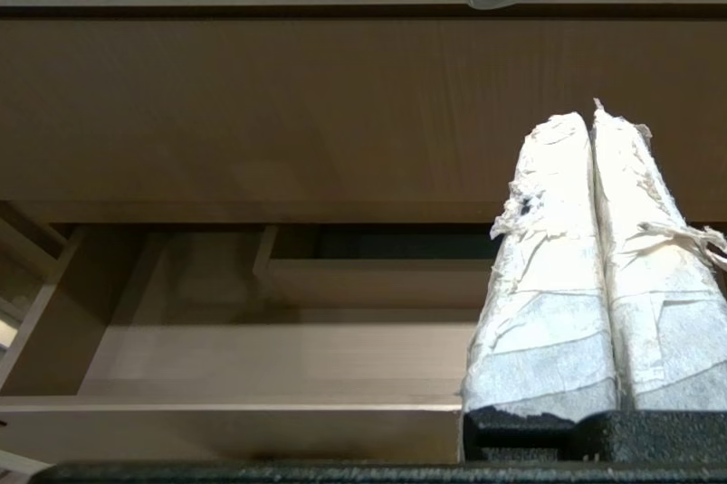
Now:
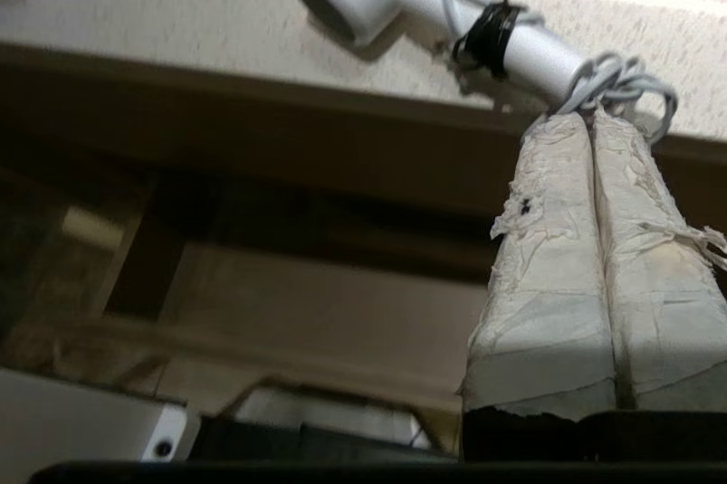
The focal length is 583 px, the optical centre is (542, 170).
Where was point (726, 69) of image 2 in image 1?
out of view
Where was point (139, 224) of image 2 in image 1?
[50, 297]
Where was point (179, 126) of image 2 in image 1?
[109, 114]
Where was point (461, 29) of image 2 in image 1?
out of view
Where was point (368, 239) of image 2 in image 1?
[318, 277]
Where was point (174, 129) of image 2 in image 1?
[102, 124]
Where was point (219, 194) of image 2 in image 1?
[149, 271]
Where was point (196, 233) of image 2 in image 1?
[120, 316]
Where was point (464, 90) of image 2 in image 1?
out of view
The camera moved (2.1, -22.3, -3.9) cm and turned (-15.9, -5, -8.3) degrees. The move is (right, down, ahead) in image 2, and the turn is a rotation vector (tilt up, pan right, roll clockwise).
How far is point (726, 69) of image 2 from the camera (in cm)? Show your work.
In image 1: out of view, so can't triangulate
Depth ~ 41.2 cm
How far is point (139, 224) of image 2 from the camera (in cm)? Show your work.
In image 1: (50, 297)
Lens distortion: too large to triangulate
Depth ~ 84.4 cm
